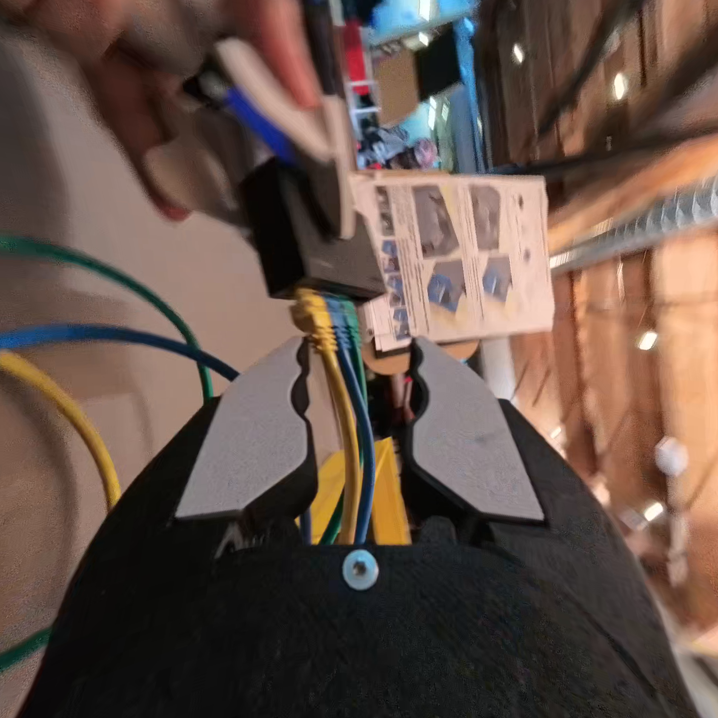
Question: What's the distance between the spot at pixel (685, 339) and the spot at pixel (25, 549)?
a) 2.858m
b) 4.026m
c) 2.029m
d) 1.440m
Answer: b) 4.026m

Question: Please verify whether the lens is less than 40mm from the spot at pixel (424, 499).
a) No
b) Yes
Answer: a) No

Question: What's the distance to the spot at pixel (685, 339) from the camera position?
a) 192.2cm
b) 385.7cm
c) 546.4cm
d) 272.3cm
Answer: d) 272.3cm

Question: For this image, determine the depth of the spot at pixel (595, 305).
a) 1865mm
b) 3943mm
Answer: b) 3943mm

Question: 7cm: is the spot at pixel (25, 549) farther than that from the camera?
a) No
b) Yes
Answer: b) Yes

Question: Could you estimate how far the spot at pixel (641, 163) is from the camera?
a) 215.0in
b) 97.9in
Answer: b) 97.9in

